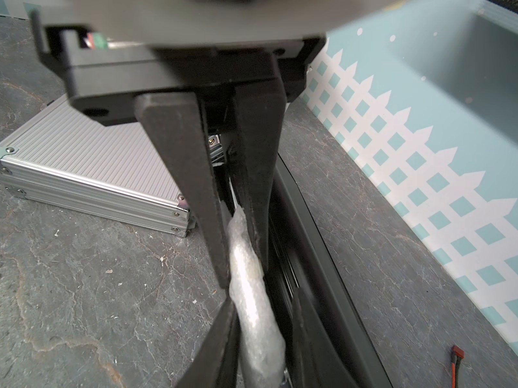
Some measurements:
how far is the silver ribbed aluminium case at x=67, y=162 off the gripper line vertically in the hand cam
In cm, please. Just the number. Positive means up. -> +0.4
What is the depth value of the silver ribbed aluminium case? In cm, please. Just the number. -> 24.1
need to line the fingers up with the silver ribbed aluminium case, which way, left or right? -> left
